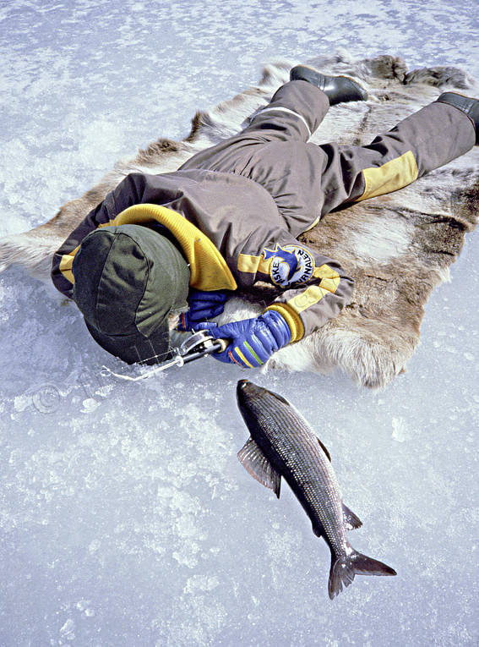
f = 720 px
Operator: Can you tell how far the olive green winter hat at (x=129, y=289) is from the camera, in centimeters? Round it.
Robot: 121 cm
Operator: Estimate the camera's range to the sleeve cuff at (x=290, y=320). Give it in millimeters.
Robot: 1376 mm
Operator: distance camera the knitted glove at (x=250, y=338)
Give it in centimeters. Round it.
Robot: 135 cm
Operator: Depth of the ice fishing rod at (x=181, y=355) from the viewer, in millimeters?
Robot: 1346 mm
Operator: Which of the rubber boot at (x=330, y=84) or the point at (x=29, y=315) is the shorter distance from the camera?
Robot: The point at (x=29, y=315)
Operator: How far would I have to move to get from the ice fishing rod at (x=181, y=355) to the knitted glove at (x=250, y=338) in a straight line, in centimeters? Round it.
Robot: 13 cm
